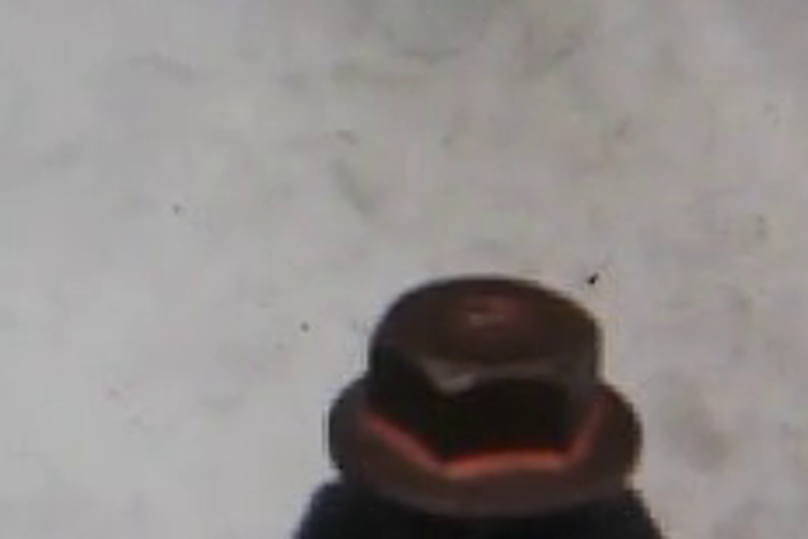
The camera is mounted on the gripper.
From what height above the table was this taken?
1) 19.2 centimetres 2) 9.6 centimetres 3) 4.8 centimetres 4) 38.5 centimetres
4
